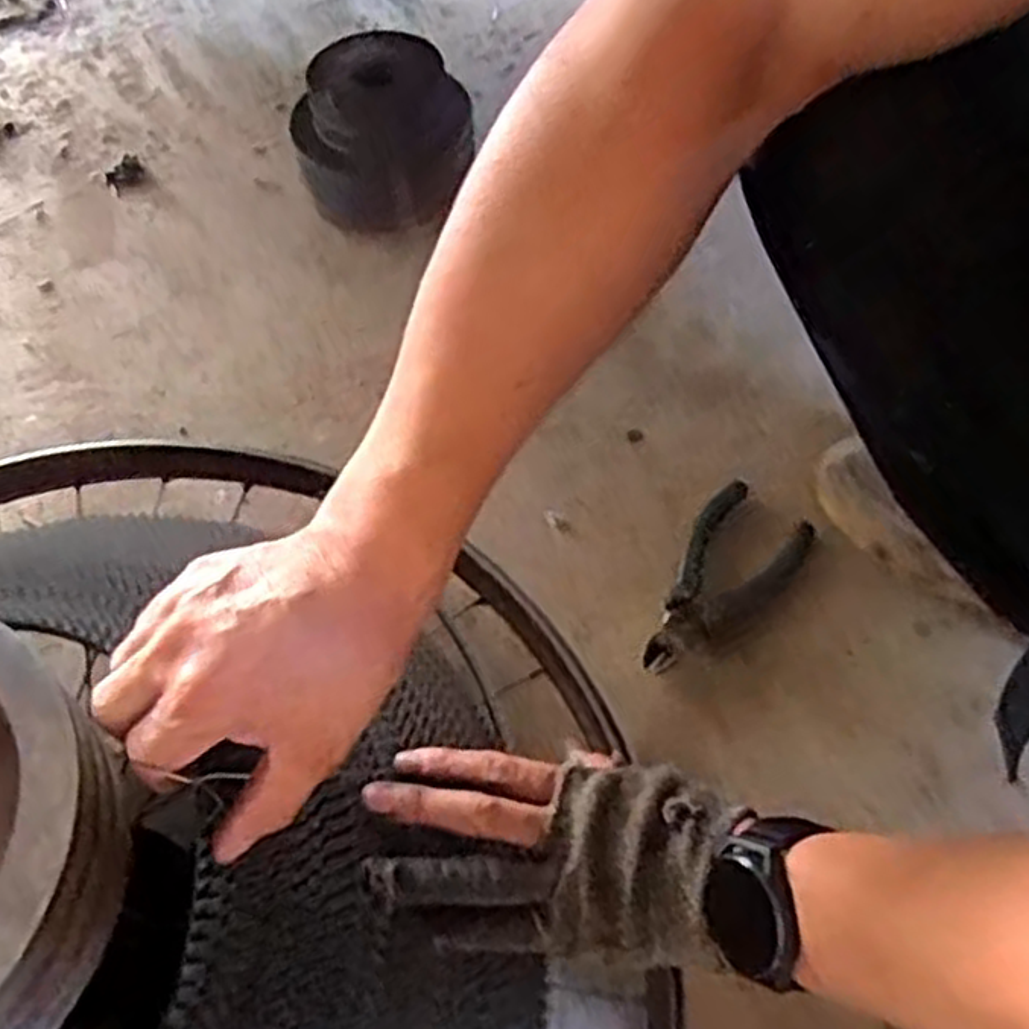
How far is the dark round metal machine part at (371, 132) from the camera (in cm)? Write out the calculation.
Opposite edges: (381, 30), (381, 235)
True span across the line of sight ≈ 17.8 cm
Span in pixels = 235 - 30 = 205 px
Focal length ≈ 1020 px
Distance from the camera = focal length × true span / span in pixels = 1020 × 17.8 / 205 = 88.6 cm
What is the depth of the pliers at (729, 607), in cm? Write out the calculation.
Opposite edges: (750, 491), (642, 667)
True span across the line of sight ≈ 13.4 cm
Span in pixels = √((750 - 642)² + (667 - 491)²) = 206 px
Distance from the camera = focal length × true span / span in pixels = 1020 × 13.4 / 206 = 66.3 cm
